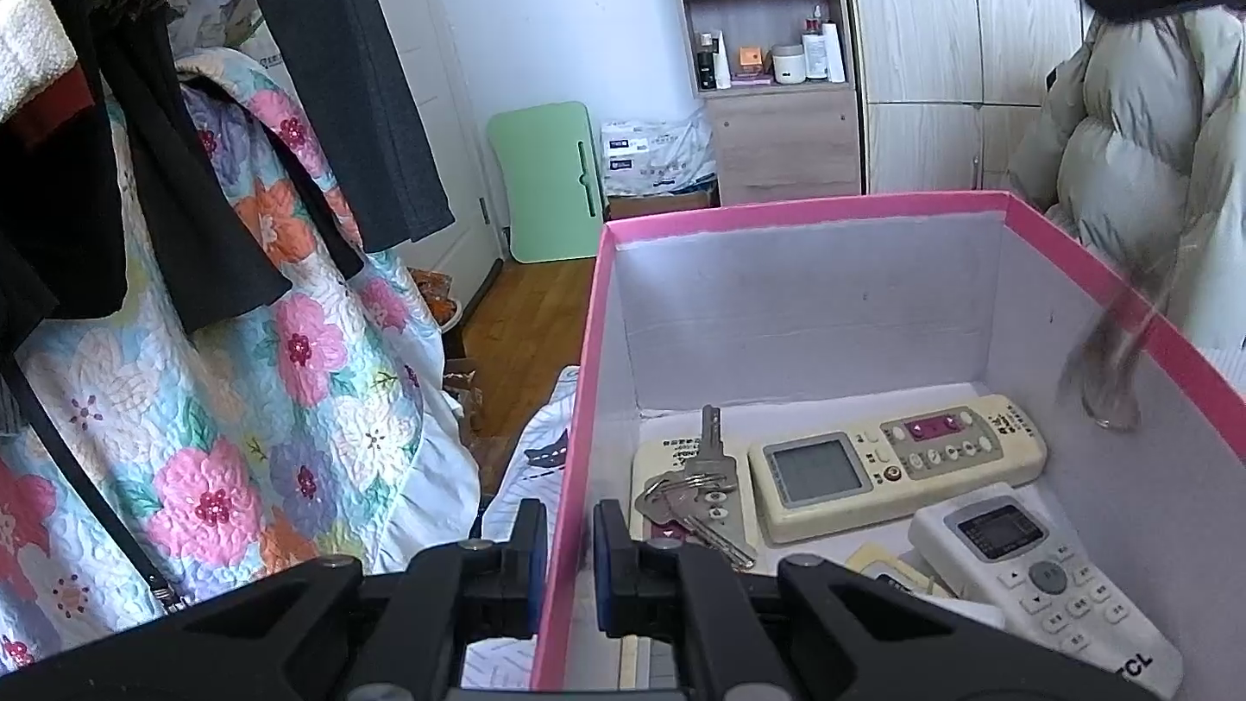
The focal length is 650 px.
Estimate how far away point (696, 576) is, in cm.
8.8
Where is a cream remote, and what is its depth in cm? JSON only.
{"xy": [874, 471], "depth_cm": 24.6}
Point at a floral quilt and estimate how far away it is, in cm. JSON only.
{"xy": [289, 420], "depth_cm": 88.1}
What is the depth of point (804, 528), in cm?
23.9
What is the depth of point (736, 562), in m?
0.222
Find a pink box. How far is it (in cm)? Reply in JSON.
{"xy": [846, 296], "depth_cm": 28.5}
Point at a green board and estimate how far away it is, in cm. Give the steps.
Pixel: (548, 155)
Edges: (535, 107), (566, 259)
Size in pixels = sqrt((566 - 535)**2 + (259 - 107)**2) = 155 px
True size ~ 58.4 cm
Depth = focal length * true size / size in pixels = 650 * 58.4 / 155 = 244.9 cm
